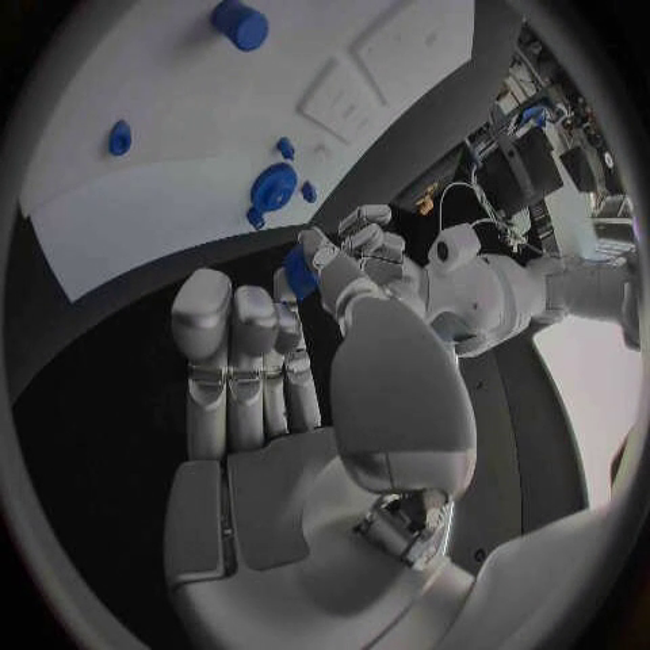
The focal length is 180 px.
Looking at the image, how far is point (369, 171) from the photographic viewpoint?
12.21 inches

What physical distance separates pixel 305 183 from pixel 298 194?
21 millimetres

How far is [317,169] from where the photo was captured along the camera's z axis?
221mm

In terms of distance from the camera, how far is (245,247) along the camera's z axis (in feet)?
0.943

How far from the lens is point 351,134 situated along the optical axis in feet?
0.587

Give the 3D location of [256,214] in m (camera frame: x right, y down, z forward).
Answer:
(-0.081, -0.113, 0.210)

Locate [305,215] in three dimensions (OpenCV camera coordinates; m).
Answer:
(-0.028, -0.167, 0.325)

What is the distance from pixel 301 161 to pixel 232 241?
136mm

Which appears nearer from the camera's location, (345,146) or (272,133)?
(272,133)

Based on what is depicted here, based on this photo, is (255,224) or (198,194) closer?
(198,194)

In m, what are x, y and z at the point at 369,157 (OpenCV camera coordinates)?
(0.087, -0.237, 0.266)

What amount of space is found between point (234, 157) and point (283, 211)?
13.9 centimetres

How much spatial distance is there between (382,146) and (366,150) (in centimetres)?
4.2

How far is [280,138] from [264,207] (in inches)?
2.90

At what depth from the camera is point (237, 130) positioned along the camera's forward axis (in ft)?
0.352

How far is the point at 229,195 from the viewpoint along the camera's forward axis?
0.166 metres

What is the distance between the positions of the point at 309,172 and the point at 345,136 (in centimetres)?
6.4

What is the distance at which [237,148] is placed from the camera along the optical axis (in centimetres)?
12.3

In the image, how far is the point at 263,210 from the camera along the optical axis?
20.5 cm

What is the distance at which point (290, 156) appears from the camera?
149 mm
